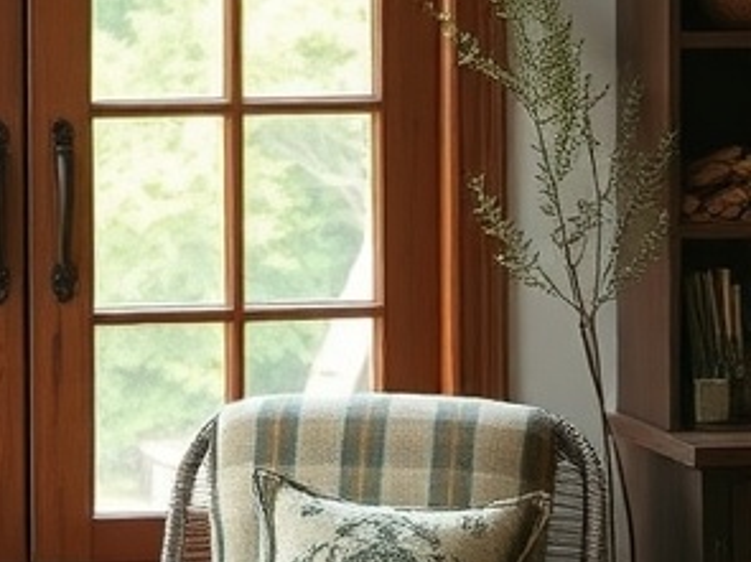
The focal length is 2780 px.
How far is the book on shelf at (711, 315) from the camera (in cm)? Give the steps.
Endpoints: (718, 267), (717, 378)
Physical size: about 18.3 cm
Size in the image = sqrt((718 - 717)^2 + (378 - 267)^2) = 111 px
Distance = focal length * physical size / size in the image = 2780 * 18.3 / 111 = 458.3 cm
